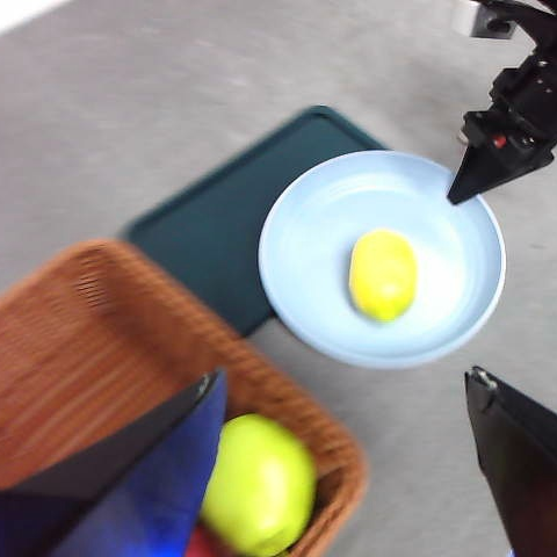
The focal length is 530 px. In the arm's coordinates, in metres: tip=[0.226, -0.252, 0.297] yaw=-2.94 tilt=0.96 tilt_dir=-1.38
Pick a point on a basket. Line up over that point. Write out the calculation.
Basket: at (71, 338)
Going straight down, the gripper lands at: (345, 549)
Error right in the picture ≈ -0.225 m
Error up in the picture ≈ 0.153 m
Picture right, in the arm's axes = (cos(yaw), sin(yaw)) = (cos(-2.94), sin(-2.94)) = (-0.980, -0.200)
Picture up, in the arm's axes = (-sin(yaw), cos(yaw)) = (0.200, -0.980)
Move = error right × picture right + error up × picture up = -0.225 × (-0.980, -0.200) + 0.153 × (0.200, -0.980) = (0.251, -0.105) m
New position = tip + move = (0.226, -0.252) + (0.251, -0.105) = (0.477, -0.357) m
Length of the move = √(0.251² + (-0.105)²) = 0.272 m
Lined up already (within 0.02 m)? 0.272 ≥ 0.02, so no
